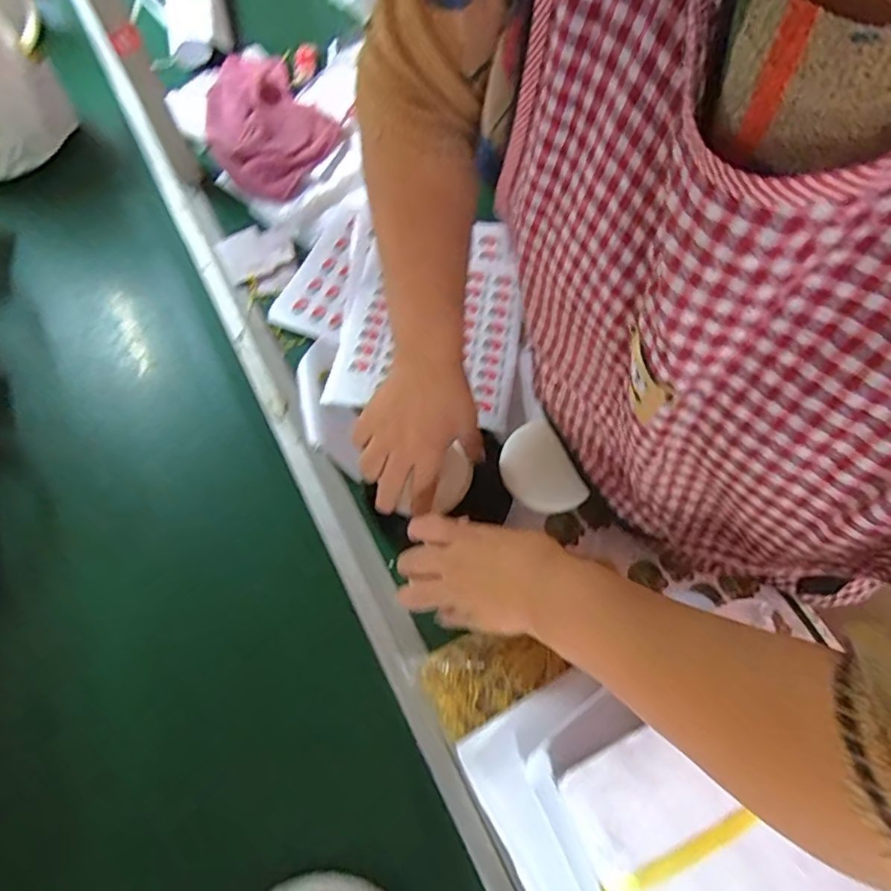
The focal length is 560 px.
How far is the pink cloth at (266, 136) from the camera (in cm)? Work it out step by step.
Opposite edges: (218, 72), (309, 174)
Actual size ≈ 17.5 cm
Size in the image = √((309 - 218)² + (174 - 72)²) = 137 px
Depth = focal length × actual size / size in the image = 560 × 17.5 / 137 = 71.5 cm
